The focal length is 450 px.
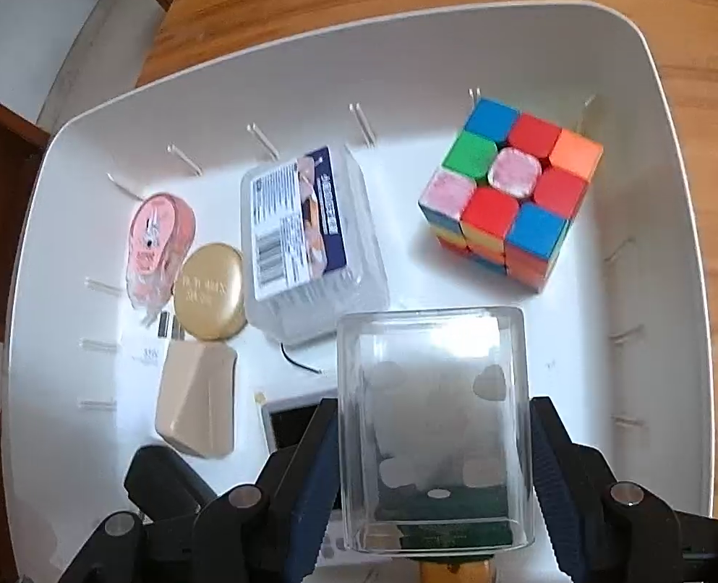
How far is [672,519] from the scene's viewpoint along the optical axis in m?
0.06

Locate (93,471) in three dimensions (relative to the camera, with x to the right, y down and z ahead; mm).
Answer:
(-169, 107, 226)

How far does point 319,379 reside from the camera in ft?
0.70

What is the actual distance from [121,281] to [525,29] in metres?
0.27

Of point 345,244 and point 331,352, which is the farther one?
point 331,352

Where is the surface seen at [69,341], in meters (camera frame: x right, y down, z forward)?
(-0.175, 0.029, 0.226)

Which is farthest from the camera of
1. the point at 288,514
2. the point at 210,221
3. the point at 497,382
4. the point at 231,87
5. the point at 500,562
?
the point at 210,221

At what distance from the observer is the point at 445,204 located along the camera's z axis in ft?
0.51

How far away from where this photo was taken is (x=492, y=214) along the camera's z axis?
0.493ft

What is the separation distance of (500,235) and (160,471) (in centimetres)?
20.6

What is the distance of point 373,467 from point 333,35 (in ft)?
0.51

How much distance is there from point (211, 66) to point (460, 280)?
15.2 cm

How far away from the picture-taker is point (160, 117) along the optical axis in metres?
0.21

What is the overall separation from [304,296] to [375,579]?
0.13m

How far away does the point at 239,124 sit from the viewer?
21.9 centimetres

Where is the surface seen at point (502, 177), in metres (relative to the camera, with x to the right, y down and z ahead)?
(0.051, -0.041, 0.151)

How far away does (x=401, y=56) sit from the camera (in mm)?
168

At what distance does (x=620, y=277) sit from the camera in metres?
0.17

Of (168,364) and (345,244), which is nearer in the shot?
(345,244)

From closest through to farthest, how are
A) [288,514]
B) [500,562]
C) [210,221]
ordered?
[288,514] < [500,562] < [210,221]

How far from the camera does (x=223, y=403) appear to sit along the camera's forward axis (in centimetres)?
22.2

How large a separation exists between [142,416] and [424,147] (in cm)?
22.6

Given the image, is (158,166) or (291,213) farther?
(158,166)
